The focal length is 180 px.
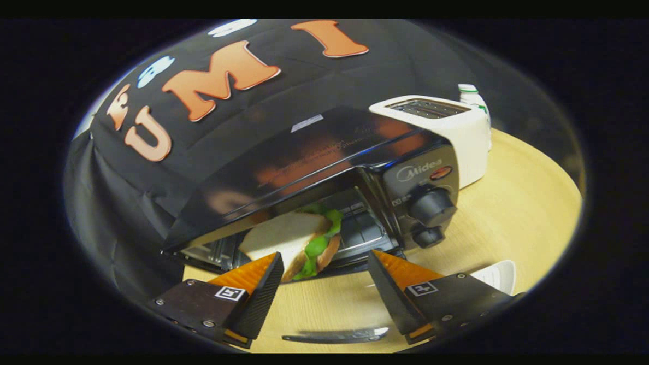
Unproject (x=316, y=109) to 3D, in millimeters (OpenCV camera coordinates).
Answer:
(-23, -239, 468)

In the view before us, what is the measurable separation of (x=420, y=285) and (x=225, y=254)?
1.036 feet

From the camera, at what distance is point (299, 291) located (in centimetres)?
23.9

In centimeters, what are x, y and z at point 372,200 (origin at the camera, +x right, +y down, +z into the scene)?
(3.5, 1.4, 12.5)

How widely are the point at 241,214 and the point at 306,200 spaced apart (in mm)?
53

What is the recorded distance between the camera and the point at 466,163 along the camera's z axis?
197 millimetres

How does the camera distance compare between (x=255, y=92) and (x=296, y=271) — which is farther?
(x=255, y=92)

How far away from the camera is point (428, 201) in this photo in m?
0.11

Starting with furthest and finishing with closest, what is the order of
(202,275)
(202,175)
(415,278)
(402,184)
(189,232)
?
(202,175) → (202,275) → (189,232) → (402,184) → (415,278)

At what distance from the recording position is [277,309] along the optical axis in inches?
8.73

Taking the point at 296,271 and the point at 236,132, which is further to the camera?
the point at 236,132

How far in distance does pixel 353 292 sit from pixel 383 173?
0.21 m

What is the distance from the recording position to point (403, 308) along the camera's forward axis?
0.06 meters

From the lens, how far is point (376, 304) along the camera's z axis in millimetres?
174

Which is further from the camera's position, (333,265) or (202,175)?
(202,175)

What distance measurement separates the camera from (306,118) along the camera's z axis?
19.03 inches

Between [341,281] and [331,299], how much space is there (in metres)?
0.04

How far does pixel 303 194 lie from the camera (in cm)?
11.4

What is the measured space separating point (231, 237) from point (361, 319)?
284 millimetres

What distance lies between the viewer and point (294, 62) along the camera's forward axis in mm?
362

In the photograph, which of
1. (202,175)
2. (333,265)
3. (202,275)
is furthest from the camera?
(202,175)

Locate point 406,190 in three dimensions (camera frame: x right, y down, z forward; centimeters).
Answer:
(5.7, 0.6, 11.5)
